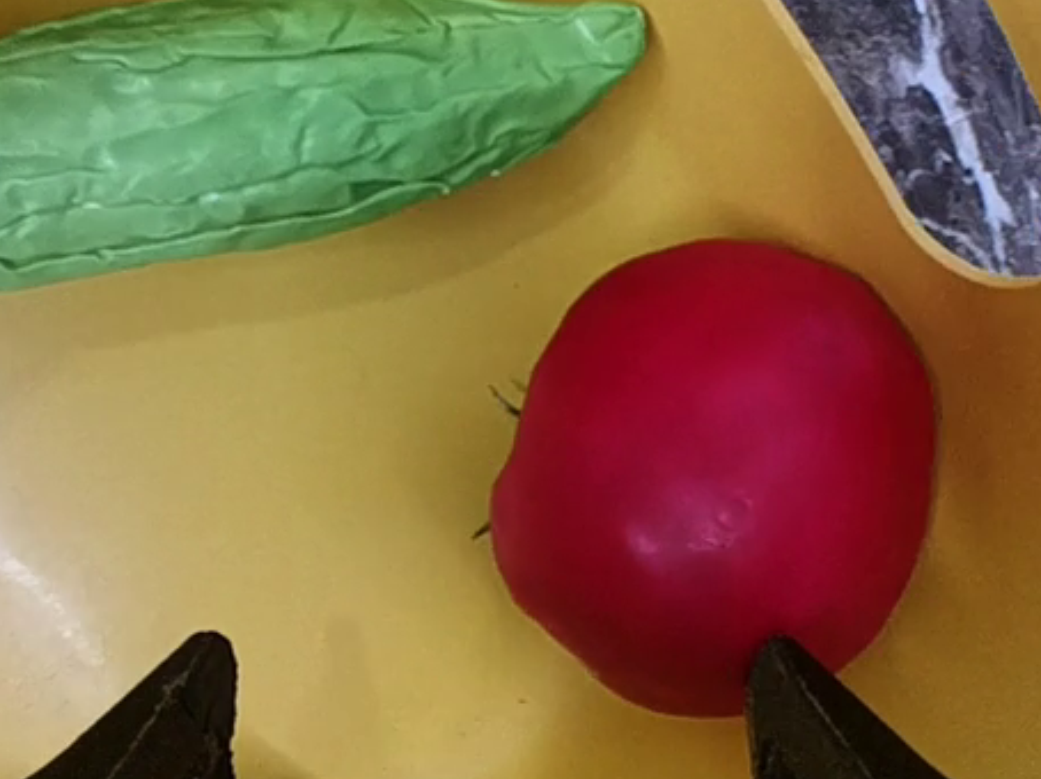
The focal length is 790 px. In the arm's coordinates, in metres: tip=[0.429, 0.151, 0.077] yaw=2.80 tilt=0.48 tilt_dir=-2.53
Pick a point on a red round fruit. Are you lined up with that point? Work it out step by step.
Red round fruit: at (718, 477)
Spot straight below the gripper: (410, 532)
Gap right in the picture ≈ 0.030 m
Gap up in the picture ≈ 0.027 m
Picture right, in the arm's axes = (cos(yaw), sin(yaw)) = (cos(2.80), sin(2.80)) = (-0.942, 0.335)
Picture up, in the arm's axes = (-sin(yaw), cos(yaw)) = (-0.335, -0.942)
Move = gap right × picture right + gap up × picture up = 0.030 × (-0.942, 0.335) + 0.027 × (-0.335, -0.942) = (-0.037, -0.015) m
Target = tip + move = (0.429, 0.151) + (-0.037, -0.015) = (0.392, 0.136) m
Distance to move = √((-0.037)² + (-0.015)²) = 0.040 m
Lined up (within 0.02 m)? 0.040 ≥ 0.02, so no
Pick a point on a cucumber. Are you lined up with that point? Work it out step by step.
Cucumber: at (468, 74)
Spot straight below the gripper: (410, 532)
Gap right in the picture ≈ 0.003 m
Gap up in the picture ≈ 0.081 m
Picture right, in the arm's axes = (cos(yaw), sin(yaw)) = (cos(2.80), sin(2.80)) = (-0.942, 0.335)
Picture up, in the arm's axes = (-sin(yaw), cos(yaw)) = (-0.335, -0.942)
Move = gap right × picture right + gap up × picture up = 0.003 × (-0.942, 0.335) + 0.081 × (-0.335, -0.942) = (-0.030, -0.075) m
Target = tip + move = (0.429, 0.151) + (-0.030, -0.075) = (0.399, 0.076) m
Distance to move = √((-0.030)² + (-0.075)²) = 0.081 m
Lined up (within 0.02 m)? 0.081 ≥ 0.02, so no
